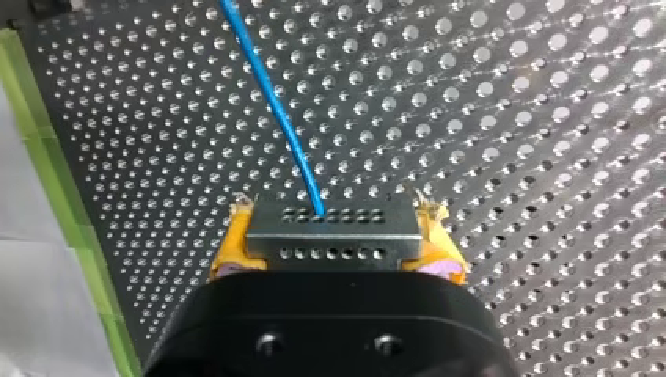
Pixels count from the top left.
- depth to the connector at pixel (330, 236) (m): 0.118
- shallower of the spot at (109, 19) and the spot at (355, 36): spot at (355, 36)
- depth to the spot at (261, 18) (m): 0.324
- the spot at (478, 292) camera depth (m): 0.336
- Euclidean the spot at (478, 292)–the connector at pixel (330, 236) (m): 0.250
- estimated depth of the spot at (575, 307) (m): 0.311
- the spot at (379, 178) camera depth (m): 0.333
